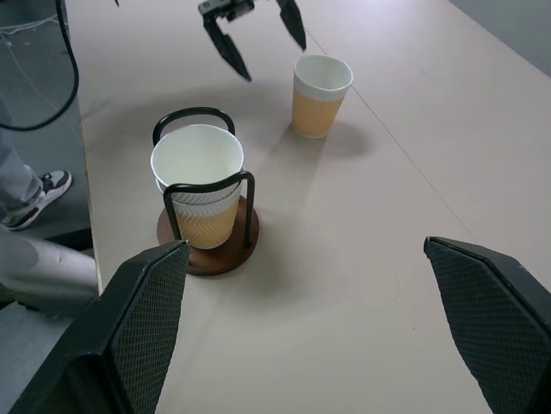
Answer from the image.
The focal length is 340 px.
> The nested cups are how far from the camera? (in centimeters)
29.4 centimetres
> Next, the distance between the surface at (58, 266) and the surface at (267, 139). (in centimeters)
33.5 centimetres
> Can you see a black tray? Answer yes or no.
no
